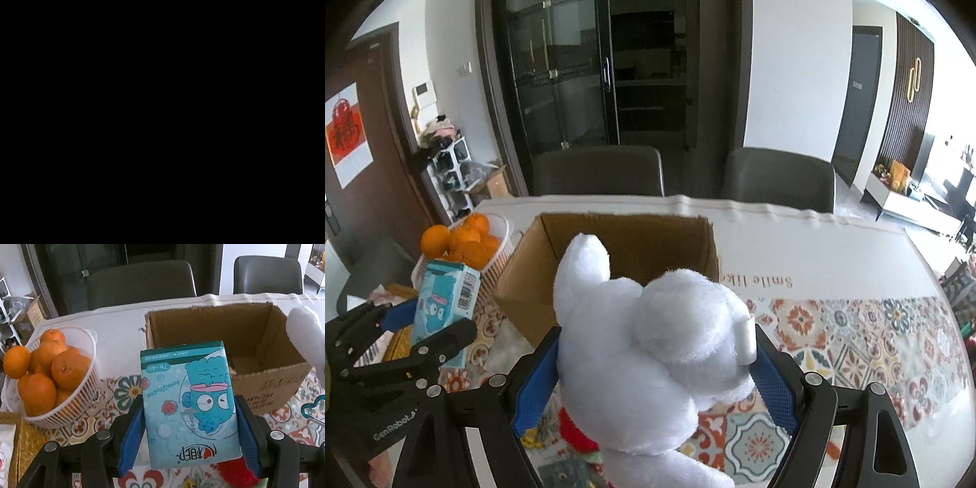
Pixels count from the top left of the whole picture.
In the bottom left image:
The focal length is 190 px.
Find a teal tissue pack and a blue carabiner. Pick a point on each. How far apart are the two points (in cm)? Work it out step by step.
Teal tissue pack: at (190, 407), depth ≈ 9.9 cm
Blue carabiner: at (320, 414), depth ≈ 31.9 cm
Difference across the image ≈ 29.8 cm
Depth difference = 31.9 - 9.9 = 22.0 cm
Straight-line distance = √(difference across the image² + depth difference²) = √(29.8² + 22.0²) = 37.0 cm
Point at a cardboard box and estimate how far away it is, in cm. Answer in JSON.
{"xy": [266, 388], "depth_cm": 24.1}
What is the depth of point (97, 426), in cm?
31.1
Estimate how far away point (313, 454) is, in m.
0.06
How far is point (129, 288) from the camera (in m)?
0.58
